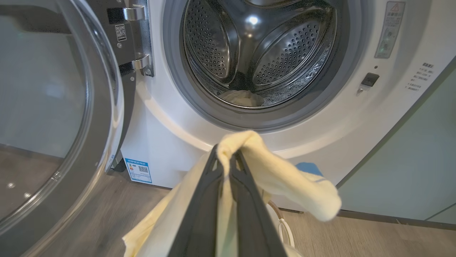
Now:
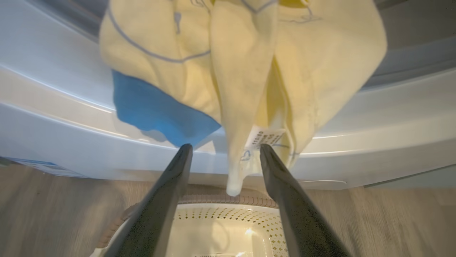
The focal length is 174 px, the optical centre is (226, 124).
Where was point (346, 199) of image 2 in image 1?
[329, 227]
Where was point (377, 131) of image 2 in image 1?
[295, 149]
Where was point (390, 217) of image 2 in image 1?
[372, 246]
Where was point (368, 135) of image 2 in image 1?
[292, 151]
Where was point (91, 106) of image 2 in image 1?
[196, 137]
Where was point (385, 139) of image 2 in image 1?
[299, 152]
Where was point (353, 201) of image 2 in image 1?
[336, 229]
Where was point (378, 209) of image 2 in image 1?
[360, 238]
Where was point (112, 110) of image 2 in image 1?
[201, 139]
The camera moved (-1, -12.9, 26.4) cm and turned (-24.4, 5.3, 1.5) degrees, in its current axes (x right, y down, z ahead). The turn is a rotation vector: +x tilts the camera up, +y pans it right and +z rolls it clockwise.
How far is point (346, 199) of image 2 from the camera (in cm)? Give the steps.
Same point in image 1: (329, 227)
Lens distortion: small
With the camera's turn undone = (329, 227) rotated by (24.4, -5.3, -1.5) degrees = (298, 139)
Shift in y = 139 − 199 = -60 px
Pixels from centre = 139 − 124 = 15 px
Depth = (focal length × move down − pixels from centre × move ahead) ÷ shift = (174 × (-12.9) − 15 × 26.4) ÷ (-60) = (-2244.6 − 396) ÷ (-60) = -2640.6 ÷ (-60) = 44.0 cm
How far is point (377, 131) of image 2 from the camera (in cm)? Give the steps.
Same point in image 1: (295, 149)
Lens distortion: too large to triangulate
Estimated depth ≈ 15.0 cm
